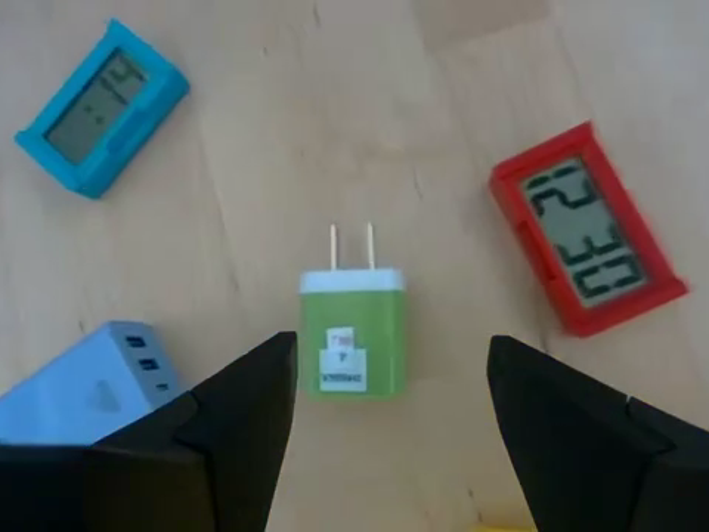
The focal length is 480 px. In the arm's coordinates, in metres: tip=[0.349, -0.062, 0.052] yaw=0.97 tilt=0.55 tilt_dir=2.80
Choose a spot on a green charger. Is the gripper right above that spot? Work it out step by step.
Green charger: at (349, 336)
Spot straight below the gripper: (398, 354)
Error right in the image ≈ -0.015 m
Error up in the image ≈ 0.006 m
Image right, in the arm's axes = (cos(yaw), sin(yaw)) = (cos(0.97), sin(0.97)) = (0.565, 0.825)
Image up, in the arm's axes = (-sin(yaw), cos(yaw)) = (-0.825, 0.565)
Move = error right * image right + error up * image up = -0.015 * (0.565, 0.825) + 0.006 * (-0.825, 0.565) = (-0.013, -0.009) m
Goal = tip + move = (0.349, -0.062) + (-0.013, -0.009) = (0.336, -0.071) m
Distance to move = sqrt((-0.013)^2 + (-0.009)^2) = 0.016 m
Lined up (within 0.02 m)? 0.016 < 0.02, so yes
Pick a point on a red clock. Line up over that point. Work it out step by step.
Red clock: at (585, 229)
Spot straight below the gripper: (398, 354)
Error right in the image ≈ 0.060 m
Error up in the image ≈ 0.040 m
Image right, in the arm's axes = (cos(yaw), sin(yaw)) = (cos(0.97), sin(0.97)) = (0.565, 0.825)
Image up, in the arm's axes = (-sin(yaw), cos(yaw)) = (-0.825, 0.565)
Move = error right * image right + error up * image up = 0.060 * (0.565, 0.825) + 0.040 * (-0.825, 0.565) = (0.001, 0.072) m
Goal = tip + move = (0.349, -0.062) + (0.001, 0.072) = (0.350, 0.010) m
Distance to move = sqrt(0.001^2 + 0.072^2) = 0.072 m
Lined up already (within 0.02 m)? 0.072 >= 0.02, so no
